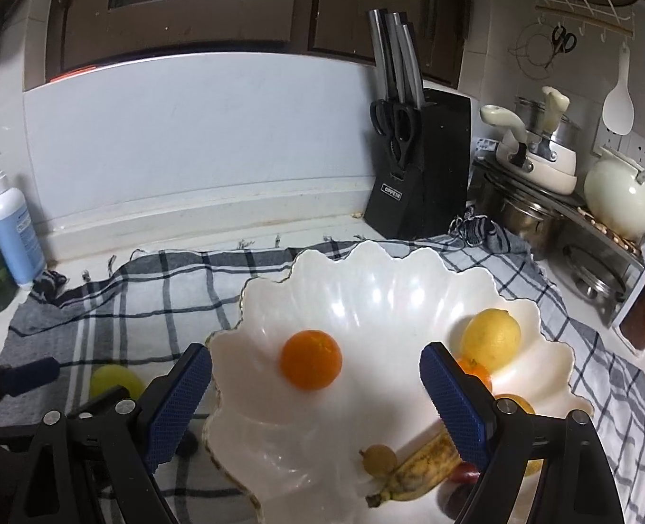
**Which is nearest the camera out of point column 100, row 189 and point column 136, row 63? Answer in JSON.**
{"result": "point column 136, row 63"}

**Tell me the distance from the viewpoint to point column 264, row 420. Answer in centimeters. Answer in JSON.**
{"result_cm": 16.8}

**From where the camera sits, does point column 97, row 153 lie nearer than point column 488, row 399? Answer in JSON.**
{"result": false}

